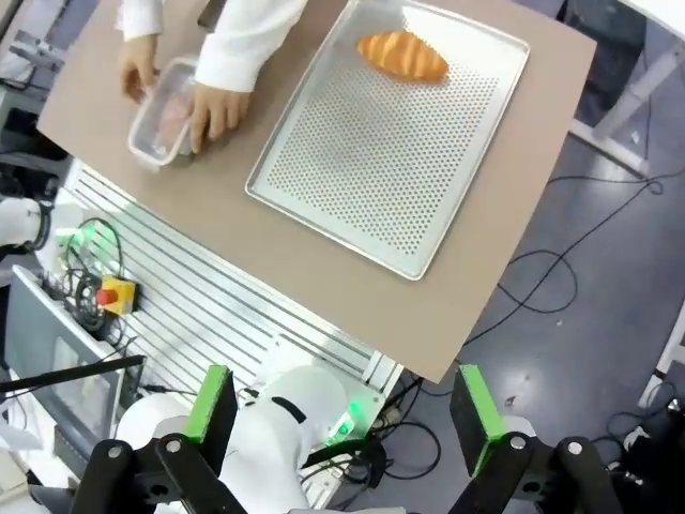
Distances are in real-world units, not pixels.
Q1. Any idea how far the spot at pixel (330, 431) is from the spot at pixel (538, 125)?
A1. Straight line: 58.3cm.

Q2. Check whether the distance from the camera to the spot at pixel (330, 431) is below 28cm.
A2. no

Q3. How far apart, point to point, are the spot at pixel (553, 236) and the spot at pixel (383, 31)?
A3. ~105.1cm

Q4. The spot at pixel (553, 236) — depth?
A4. 128.0cm.

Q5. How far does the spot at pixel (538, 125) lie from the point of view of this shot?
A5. Roughly 48.8cm.

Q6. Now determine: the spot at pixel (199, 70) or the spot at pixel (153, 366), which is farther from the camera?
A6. The spot at pixel (153, 366) is the more distant one.

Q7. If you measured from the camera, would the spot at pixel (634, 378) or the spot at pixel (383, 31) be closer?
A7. It looks like the spot at pixel (383, 31) is nearer.

